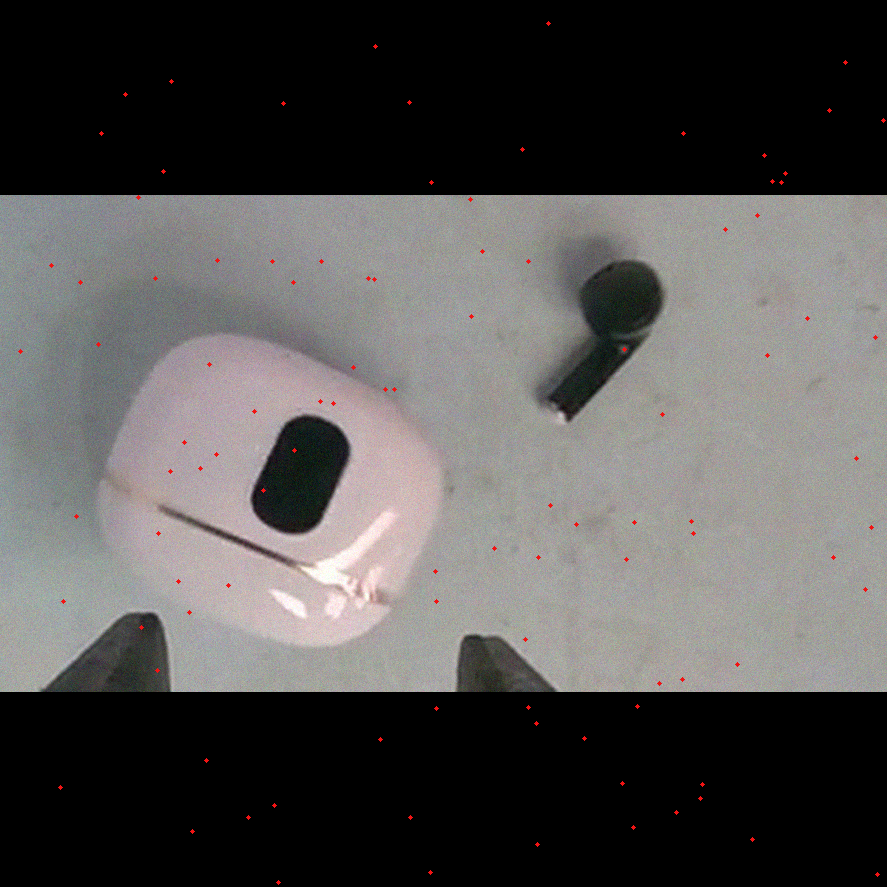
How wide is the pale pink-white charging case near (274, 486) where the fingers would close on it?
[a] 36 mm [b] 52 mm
b

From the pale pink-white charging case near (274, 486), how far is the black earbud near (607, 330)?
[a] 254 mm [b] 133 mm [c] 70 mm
c

